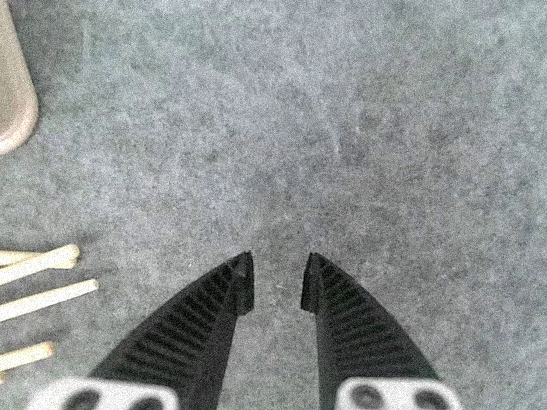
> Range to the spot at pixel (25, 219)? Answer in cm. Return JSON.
{"answer_cm": 14.8}
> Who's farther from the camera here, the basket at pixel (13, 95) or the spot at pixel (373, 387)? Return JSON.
{"answer": "basket at pixel (13, 95)"}
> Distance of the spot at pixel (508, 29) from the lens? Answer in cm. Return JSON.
{"answer_cm": 14.9}
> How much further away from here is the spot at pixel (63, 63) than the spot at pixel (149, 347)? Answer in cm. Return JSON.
{"answer_cm": 5.9}
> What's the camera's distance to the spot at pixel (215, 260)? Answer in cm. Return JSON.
{"answer_cm": 15.0}
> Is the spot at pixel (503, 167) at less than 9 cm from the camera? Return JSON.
{"answer": false}
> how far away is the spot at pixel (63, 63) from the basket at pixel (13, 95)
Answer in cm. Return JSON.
{"answer_cm": 2.2}
